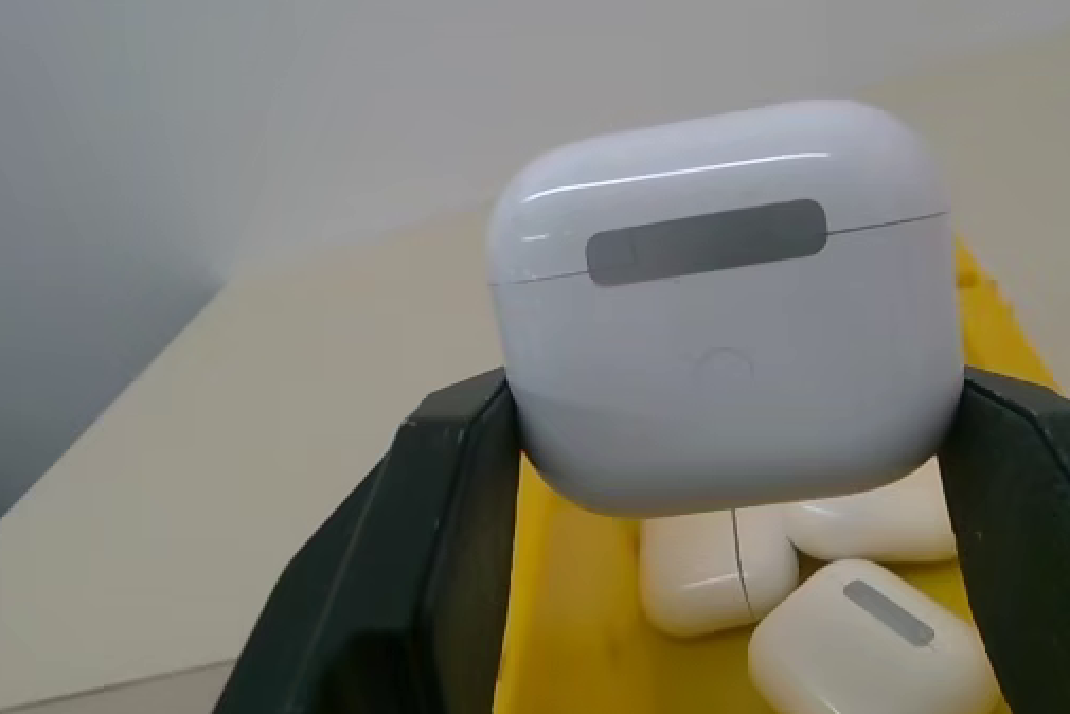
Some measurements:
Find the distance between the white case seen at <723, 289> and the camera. It's about 8 cm away.
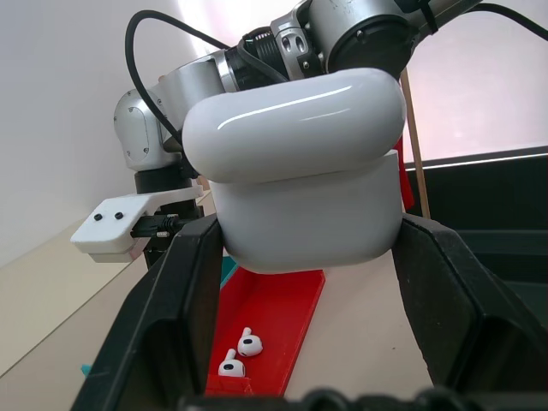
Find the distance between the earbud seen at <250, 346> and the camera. It's about 24 cm away.
